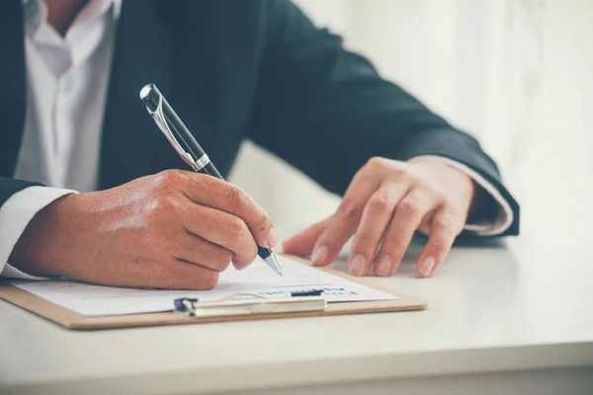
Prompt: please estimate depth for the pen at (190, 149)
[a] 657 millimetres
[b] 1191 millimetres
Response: [a] 657 millimetres

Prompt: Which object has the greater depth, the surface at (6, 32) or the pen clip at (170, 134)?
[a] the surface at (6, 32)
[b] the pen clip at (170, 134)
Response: [a] the surface at (6, 32)

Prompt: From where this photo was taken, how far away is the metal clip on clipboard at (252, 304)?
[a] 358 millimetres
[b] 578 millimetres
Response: [b] 578 millimetres

